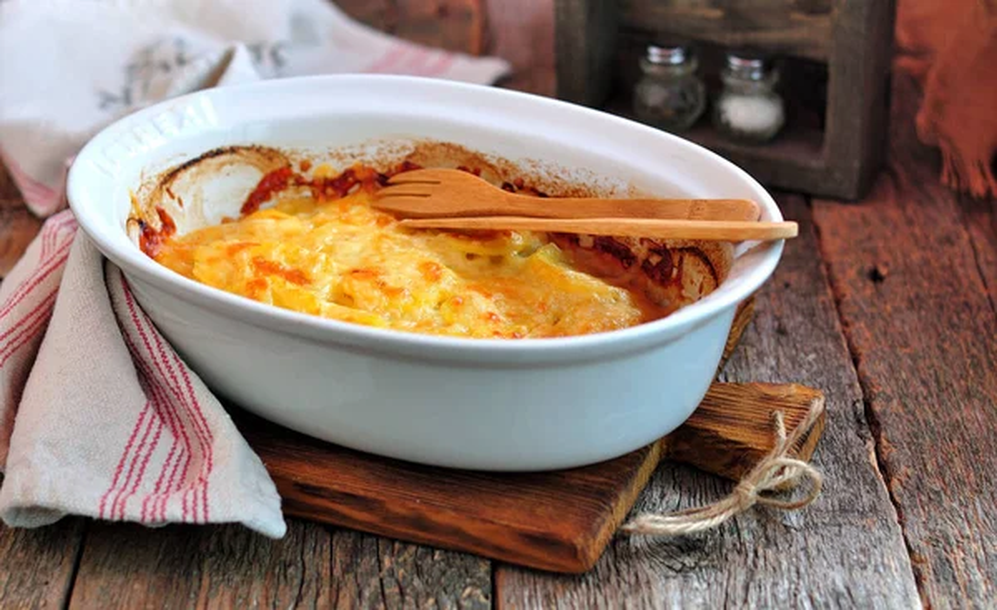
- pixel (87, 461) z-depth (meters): 0.719
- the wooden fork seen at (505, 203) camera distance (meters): 0.806
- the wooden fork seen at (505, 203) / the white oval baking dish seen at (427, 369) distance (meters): 0.143
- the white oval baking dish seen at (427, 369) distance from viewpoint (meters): 0.684
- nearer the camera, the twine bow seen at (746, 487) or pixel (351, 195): twine bow seen at (746, 487)
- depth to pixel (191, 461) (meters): 0.732
